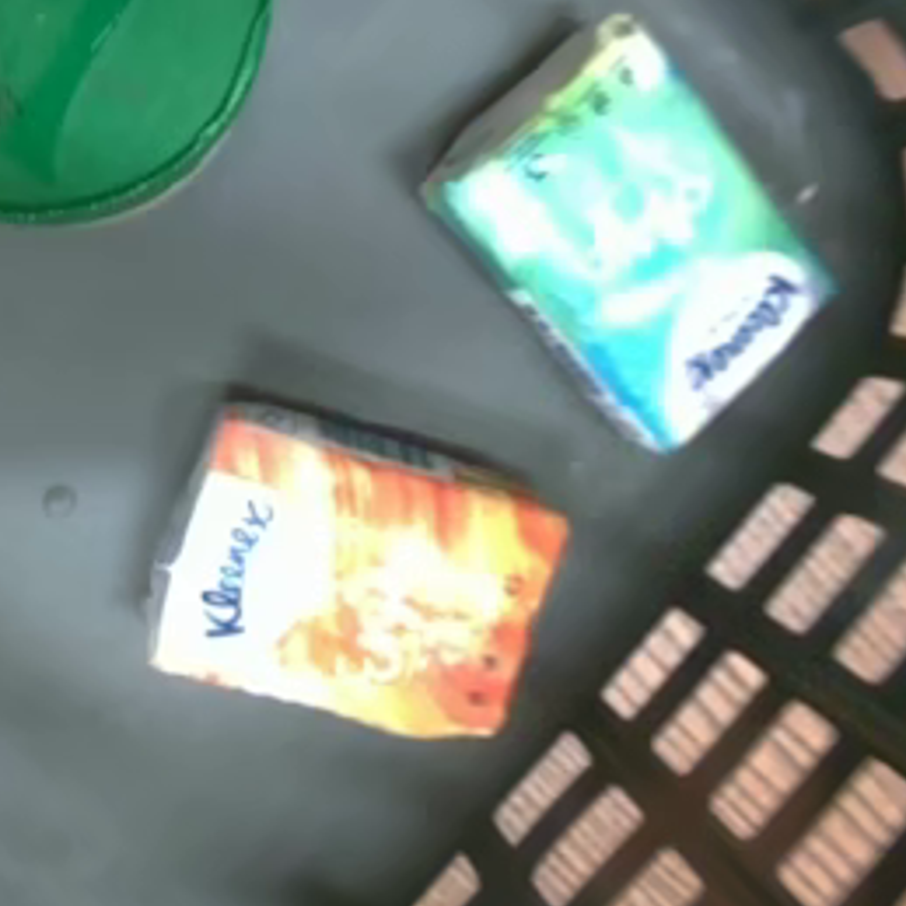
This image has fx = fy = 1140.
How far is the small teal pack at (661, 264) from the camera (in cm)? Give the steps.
True size ≈ 7.6 cm
Edges: (515, 90), (756, 377)
Size in the image = √((756 - 515)² + (377 - 90)²) = 375 px
Depth = focal length · true size / size in the image = 1140 · 7.6 / 375 = 23.1 cm
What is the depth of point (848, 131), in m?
0.24
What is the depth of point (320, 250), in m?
0.24
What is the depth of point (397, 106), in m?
0.23
